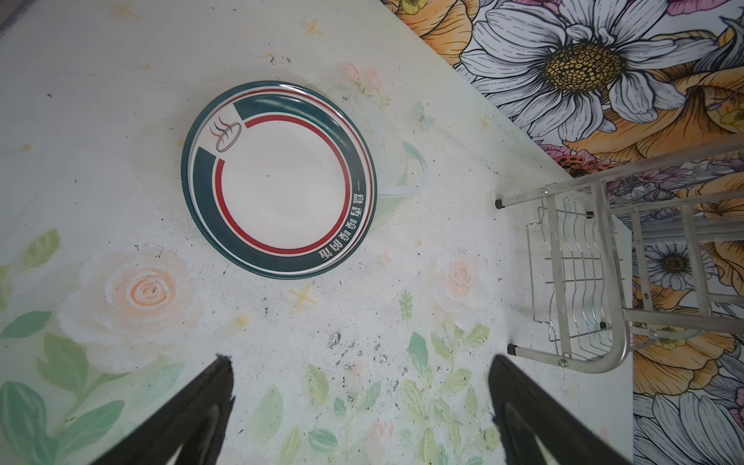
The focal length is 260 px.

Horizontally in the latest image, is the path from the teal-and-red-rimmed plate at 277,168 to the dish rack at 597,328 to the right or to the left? right
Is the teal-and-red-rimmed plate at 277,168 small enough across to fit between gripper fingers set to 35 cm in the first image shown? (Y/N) Y
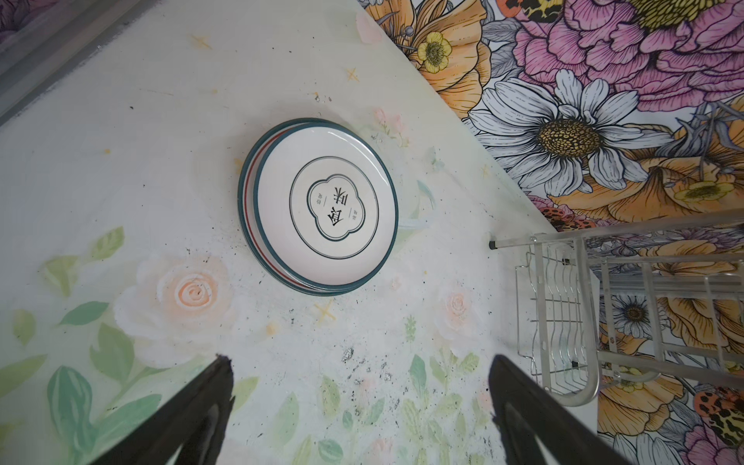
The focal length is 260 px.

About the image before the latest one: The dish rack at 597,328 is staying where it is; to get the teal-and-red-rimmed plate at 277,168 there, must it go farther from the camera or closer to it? farther
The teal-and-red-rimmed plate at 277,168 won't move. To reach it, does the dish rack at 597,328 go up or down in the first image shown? up
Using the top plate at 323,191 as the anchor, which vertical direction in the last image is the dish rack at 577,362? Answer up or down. down
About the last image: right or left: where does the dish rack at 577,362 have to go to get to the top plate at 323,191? left
